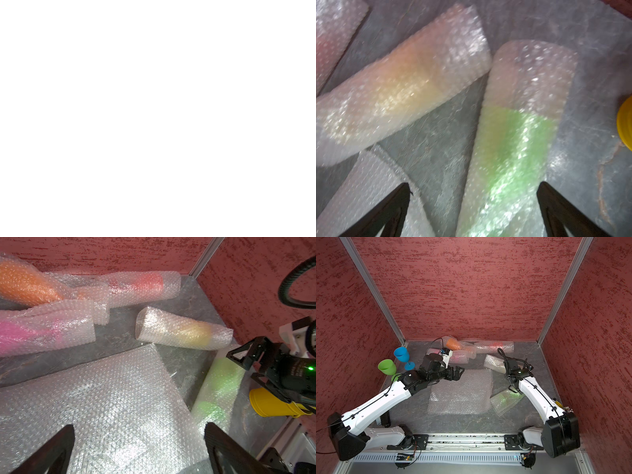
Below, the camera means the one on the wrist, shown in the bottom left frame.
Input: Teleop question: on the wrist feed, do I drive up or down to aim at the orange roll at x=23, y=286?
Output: up
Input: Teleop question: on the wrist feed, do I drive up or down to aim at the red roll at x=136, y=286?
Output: up
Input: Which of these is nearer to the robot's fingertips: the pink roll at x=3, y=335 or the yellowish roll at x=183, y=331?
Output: pink roll
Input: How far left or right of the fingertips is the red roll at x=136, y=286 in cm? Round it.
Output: left 1
